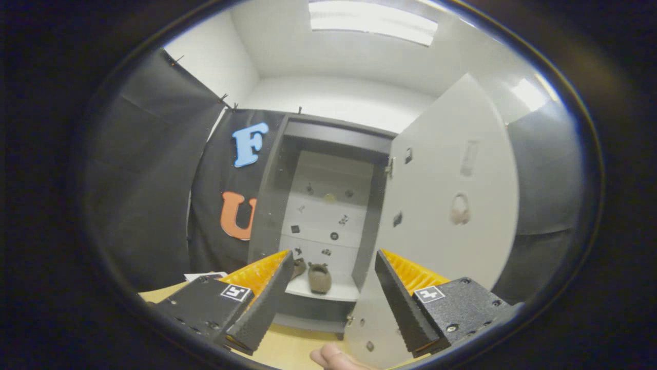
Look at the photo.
Find the real distance, not the image one, between the dark shoe cabinet at [271, 206] and the lowest white shelf at [339, 293]. (Unit: metres) Format: JSON
Answer: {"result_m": 0.440}
Distance from camera to the lowest white shelf at [339, 293]: does it exceed 1 m? Format: JSON
Answer: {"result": false}
how much further back is the spot at pixel [256, 158] compared to the dark shoe cabinet at [271, 206]
(Unit: metres) Format: JSON
Answer: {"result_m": 0.413}
Checking: how far is the spot at pixel [208, 224] from my camera right now (metres)? Format: JSON
Answer: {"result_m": 0.798}
